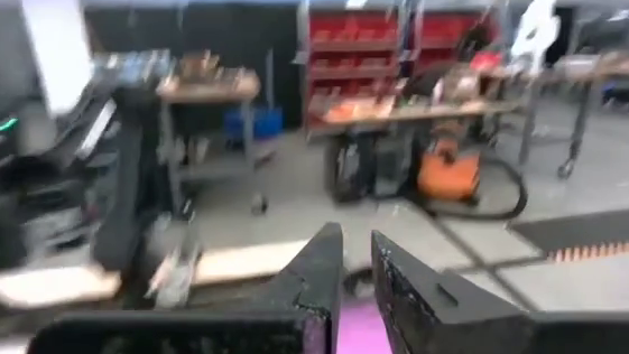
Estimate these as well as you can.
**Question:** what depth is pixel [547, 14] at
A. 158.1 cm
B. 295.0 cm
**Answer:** B

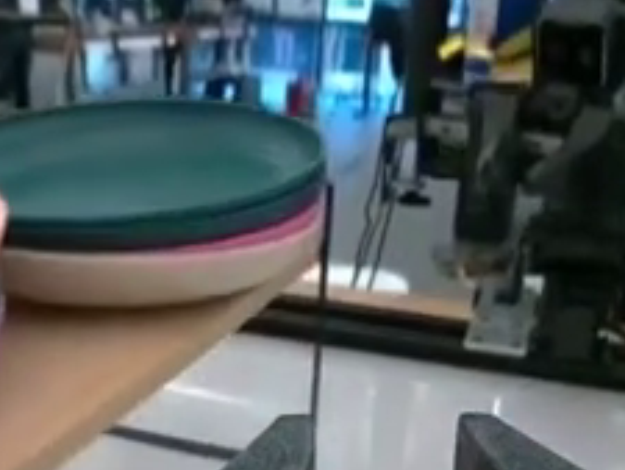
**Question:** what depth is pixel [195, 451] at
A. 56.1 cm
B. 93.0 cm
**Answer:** A

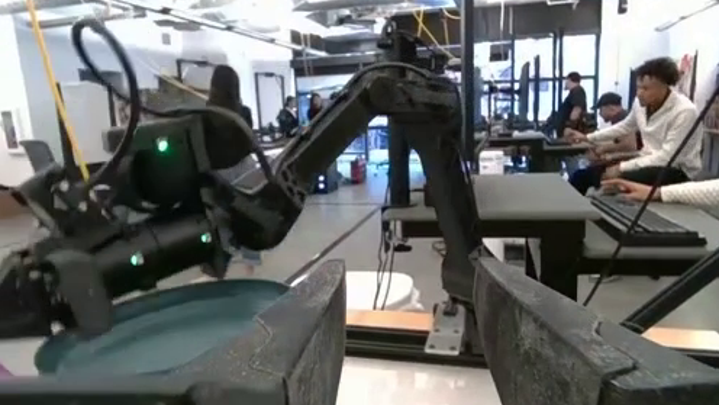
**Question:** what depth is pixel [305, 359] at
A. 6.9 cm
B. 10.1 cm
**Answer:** A

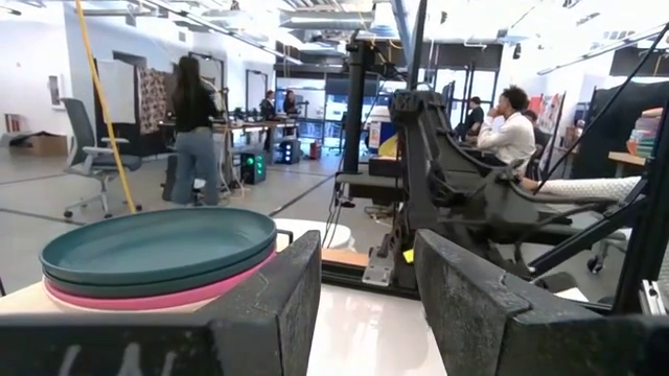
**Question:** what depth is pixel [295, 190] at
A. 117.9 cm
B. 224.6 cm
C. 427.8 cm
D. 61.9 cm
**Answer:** C

